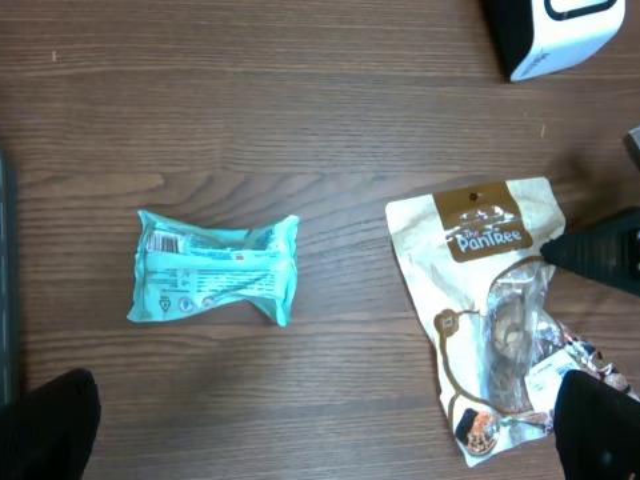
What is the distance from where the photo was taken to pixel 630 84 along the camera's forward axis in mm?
427

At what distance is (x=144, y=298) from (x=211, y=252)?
0.063m

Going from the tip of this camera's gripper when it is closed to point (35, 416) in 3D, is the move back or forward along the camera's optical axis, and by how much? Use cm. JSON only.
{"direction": "back", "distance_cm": 2.1}

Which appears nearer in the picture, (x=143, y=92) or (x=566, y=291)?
(x=143, y=92)

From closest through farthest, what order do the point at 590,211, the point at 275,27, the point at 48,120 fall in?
the point at 48,120 < the point at 275,27 < the point at 590,211

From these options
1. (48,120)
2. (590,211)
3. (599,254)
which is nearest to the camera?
(599,254)

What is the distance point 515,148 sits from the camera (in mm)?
402

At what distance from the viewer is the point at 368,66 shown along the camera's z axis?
386mm

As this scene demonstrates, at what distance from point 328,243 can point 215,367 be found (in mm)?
136

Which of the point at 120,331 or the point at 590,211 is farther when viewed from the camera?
the point at 590,211

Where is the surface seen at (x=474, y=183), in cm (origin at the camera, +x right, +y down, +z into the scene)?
(14.0, -5.1, 39.2)

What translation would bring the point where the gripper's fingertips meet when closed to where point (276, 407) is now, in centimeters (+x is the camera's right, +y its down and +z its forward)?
(-3.4, 10.2, 25.5)

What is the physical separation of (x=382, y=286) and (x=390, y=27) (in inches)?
9.20

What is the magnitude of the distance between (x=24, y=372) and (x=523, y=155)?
0.456 meters

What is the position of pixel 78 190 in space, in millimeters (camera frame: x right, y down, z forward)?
(-191, -39, 340)

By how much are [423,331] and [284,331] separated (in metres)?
0.120

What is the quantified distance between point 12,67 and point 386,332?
370 millimetres

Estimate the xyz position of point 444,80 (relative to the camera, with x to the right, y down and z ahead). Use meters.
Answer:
(0.114, -0.146, 0.396)

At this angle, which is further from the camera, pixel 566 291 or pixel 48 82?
pixel 566 291

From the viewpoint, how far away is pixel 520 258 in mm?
393

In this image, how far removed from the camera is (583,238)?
1.065 feet

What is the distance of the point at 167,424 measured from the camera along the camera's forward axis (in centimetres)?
33.6

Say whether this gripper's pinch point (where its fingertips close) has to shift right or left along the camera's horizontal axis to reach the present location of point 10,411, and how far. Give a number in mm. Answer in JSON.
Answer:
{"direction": "left", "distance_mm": 51}

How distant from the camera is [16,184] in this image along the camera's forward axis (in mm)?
330

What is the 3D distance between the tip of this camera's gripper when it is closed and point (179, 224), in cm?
27.2

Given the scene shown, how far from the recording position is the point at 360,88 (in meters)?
0.383

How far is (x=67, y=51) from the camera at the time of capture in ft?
1.138
